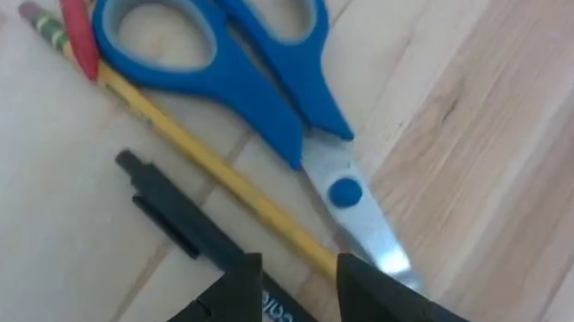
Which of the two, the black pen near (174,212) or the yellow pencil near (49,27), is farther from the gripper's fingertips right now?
yellow pencil

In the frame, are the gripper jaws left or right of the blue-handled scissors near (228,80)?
right

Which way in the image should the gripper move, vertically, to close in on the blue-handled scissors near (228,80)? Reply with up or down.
up

